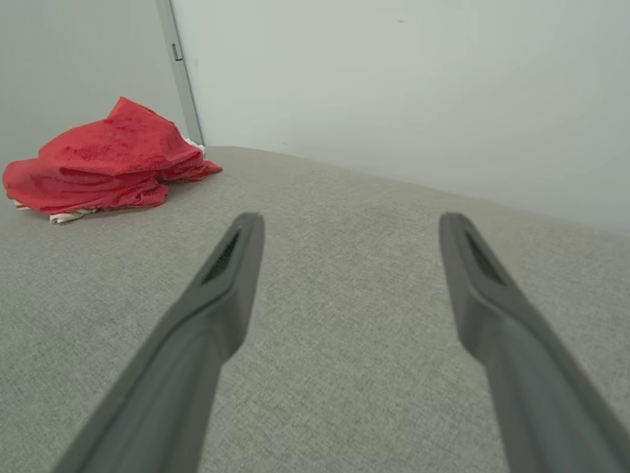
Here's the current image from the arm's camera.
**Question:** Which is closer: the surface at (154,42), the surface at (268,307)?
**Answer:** the surface at (268,307)

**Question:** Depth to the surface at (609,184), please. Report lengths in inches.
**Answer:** 19.7 inches

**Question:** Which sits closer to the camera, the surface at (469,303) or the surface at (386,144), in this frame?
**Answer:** the surface at (469,303)

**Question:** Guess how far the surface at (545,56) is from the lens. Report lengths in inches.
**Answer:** 19.2 inches

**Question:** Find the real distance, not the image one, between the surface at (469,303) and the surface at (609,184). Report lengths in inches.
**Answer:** 21.2 inches

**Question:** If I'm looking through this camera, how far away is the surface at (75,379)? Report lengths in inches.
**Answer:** 11.3 inches

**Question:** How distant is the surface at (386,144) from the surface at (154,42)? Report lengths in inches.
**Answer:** 21.6 inches

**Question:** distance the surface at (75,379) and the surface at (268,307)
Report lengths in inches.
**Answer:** 4.9 inches

